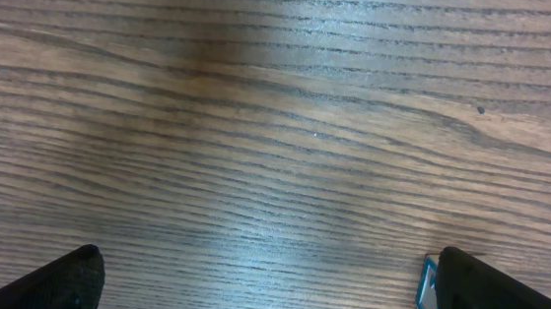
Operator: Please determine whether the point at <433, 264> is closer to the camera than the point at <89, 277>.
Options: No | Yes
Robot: No
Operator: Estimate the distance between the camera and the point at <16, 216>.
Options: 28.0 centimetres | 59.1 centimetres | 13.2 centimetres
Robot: 13.2 centimetres
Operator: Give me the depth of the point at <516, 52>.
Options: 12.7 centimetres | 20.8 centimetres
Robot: 12.7 centimetres
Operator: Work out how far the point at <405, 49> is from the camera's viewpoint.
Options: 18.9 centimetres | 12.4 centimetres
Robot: 12.4 centimetres
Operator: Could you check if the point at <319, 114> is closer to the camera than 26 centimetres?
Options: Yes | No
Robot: Yes
